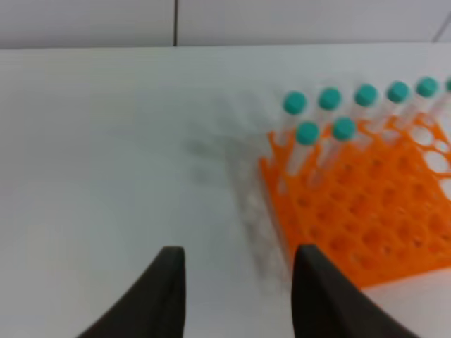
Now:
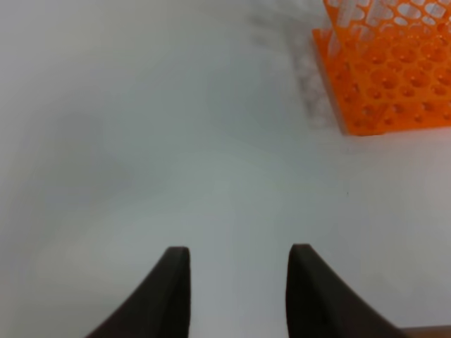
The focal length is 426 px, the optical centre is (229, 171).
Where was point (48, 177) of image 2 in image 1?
out of view
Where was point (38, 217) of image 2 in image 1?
out of view
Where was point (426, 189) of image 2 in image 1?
out of view
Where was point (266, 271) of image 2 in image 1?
out of view
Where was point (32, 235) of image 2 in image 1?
out of view
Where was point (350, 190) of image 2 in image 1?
out of view
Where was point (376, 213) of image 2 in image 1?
out of view
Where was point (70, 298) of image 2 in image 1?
out of view
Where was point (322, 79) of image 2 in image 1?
[272, 223]
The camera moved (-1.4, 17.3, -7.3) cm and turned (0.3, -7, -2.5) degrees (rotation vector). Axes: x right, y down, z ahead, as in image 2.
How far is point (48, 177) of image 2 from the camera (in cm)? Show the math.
Same point in image 1: out of view, so can't triangulate
Depth: about 41.4 cm
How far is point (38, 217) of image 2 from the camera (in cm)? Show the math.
Same point in image 1: out of view, so can't triangulate
Depth: about 39.1 cm
